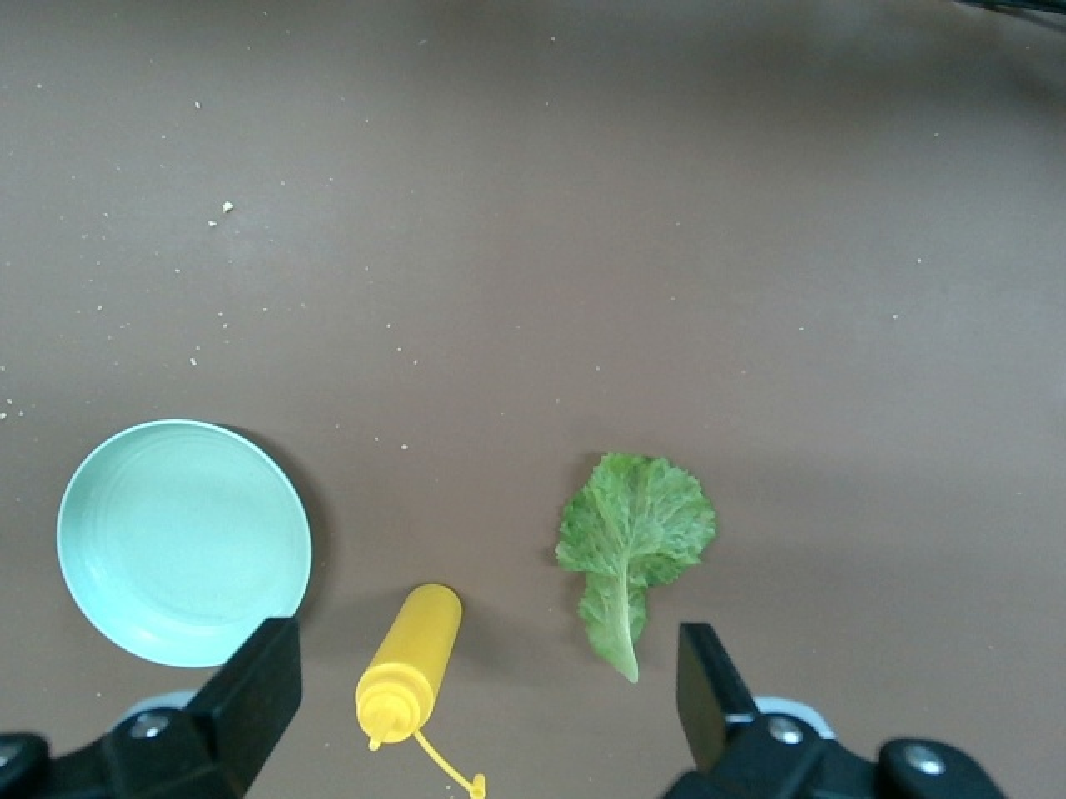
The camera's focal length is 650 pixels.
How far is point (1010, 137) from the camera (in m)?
0.48
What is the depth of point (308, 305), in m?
0.50
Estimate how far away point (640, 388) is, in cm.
50.2
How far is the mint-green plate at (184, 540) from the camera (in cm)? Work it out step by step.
Real size ~ 19.4 cm
Edges: (82, 608), (281, 471)
Size in pixels = sqrt((281 - 82)**2 + (608 - 471)**2) = 242 px
Depth = focal length * real size / size in pixels = 650 * 19.4 / 242 = 52.1 cm
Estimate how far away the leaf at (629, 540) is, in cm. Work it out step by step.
Real size ~ 14.2 cm
Edges: (584, 623), (671, 464)
Size in pixels = sqrt((671 - 584)**2 + (623 - 464)**2) = 181 px
Depth = focal length * real size / size in pixels = 650 * 14.2 / 181 = 51.0 cm
